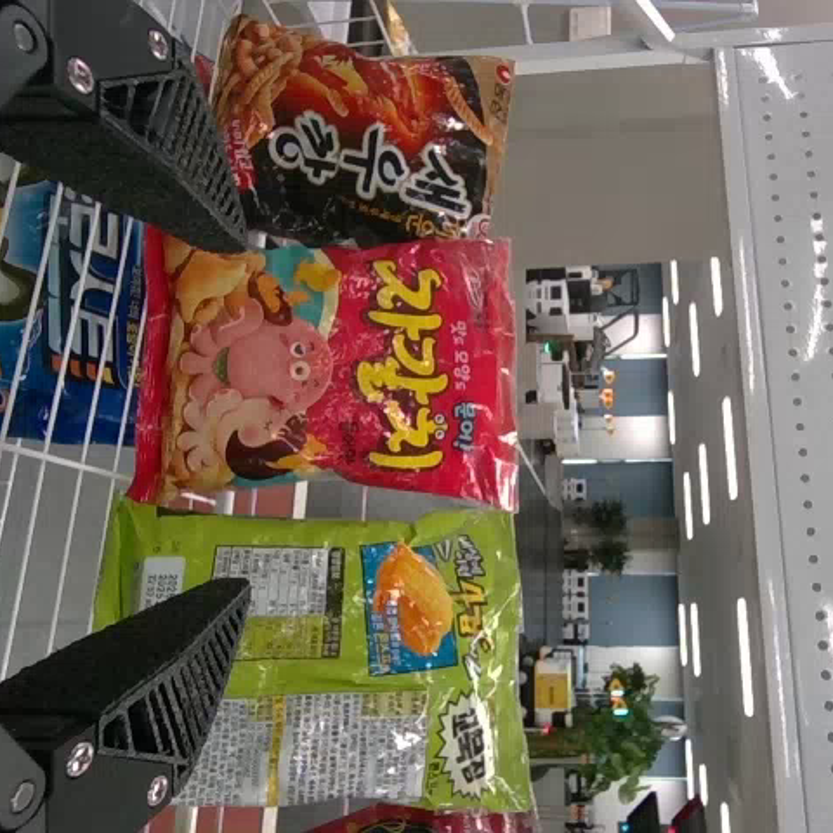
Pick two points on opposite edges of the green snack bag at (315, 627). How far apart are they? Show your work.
Real span ≈ 13.6 cm
Endpoints: (311, 801), (318, 520)
Apparent span = √((318 − 311)² + (801 − 520)²) = 281 px
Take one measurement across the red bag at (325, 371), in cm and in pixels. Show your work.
Real span ≈ 20.3 cm
Endpoints: (145, 365), (513, 378)
Apparent span = √((513 − 145)² + (378 − 365)²) = 368 px
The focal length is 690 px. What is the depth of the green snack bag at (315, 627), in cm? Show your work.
Depth = focal length × real span ÷ apparent span = 690 × 13.6 ÷ 281 = 33.4 cm
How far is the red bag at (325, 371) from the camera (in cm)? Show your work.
Depth = focal length × real span ÷ apparent span = 690 × 20.3 ÷ 368 = 38.1 cm
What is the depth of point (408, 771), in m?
0.34
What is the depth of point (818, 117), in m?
0.47
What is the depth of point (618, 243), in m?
2.43
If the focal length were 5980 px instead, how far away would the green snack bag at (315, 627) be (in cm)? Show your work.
Depth = focal length × real span ÷ apparent span = 5980 × 13.6 ÷ 281 = 289.4 cm
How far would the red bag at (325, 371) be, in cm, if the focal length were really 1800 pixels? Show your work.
Depth = focal length × real span ÷ apparent span = 1800 × 20.3 ÷ 368 = 99.3 cm
